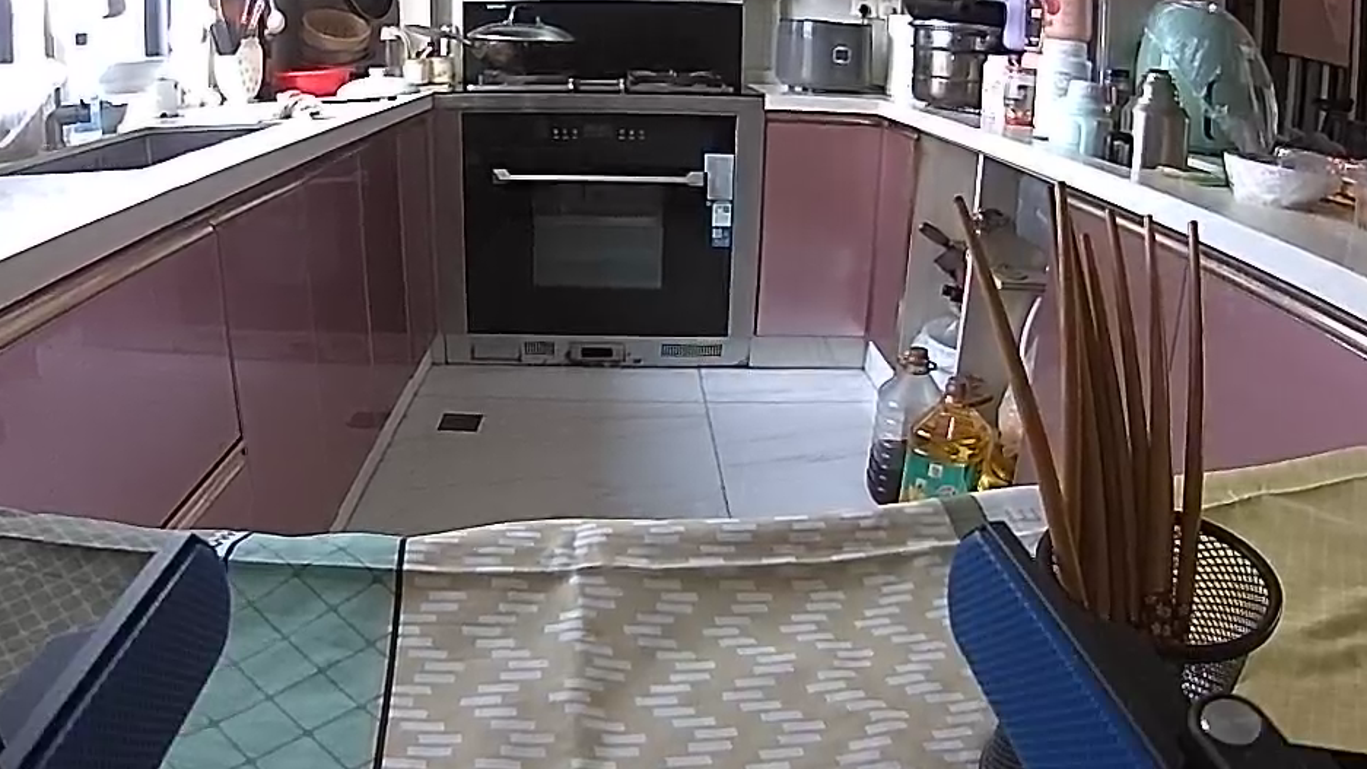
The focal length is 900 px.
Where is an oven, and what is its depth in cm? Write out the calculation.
Location: (604, 228)
Opposite edges: (596, 364), (602, 94)
Size in the image = sqrt((602 - 596)^2 + (364 - 94)^2) = 270 px
Physical size: about 77.0 cm
Depth = focal length * physical size / size in the image = 900 * 77.0 / 270 = 256.7 cm
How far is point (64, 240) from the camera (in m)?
0.735
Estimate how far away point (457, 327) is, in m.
2.592
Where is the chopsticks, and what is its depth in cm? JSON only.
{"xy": [1108, 388], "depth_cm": 27.9}
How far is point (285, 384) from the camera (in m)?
1.358
